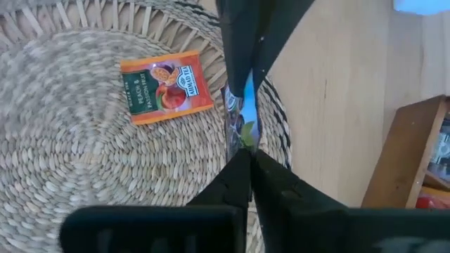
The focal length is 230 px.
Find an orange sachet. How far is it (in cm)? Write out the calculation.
Location: (164, 83)
Endpoints: (126, 94), (203, 77)
Span in pixels = √((203 − 126)² + (94 − 77)²) = 79 px
Physical span ≈ 7.4 cm
Distance from the camera = focal length × physical span ÷ span in pixels = 230 × 7.4 ÷ 79 = 21.5 cm
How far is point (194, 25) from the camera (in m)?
0.241
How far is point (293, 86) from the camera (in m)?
0.248
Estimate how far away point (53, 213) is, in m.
0.180
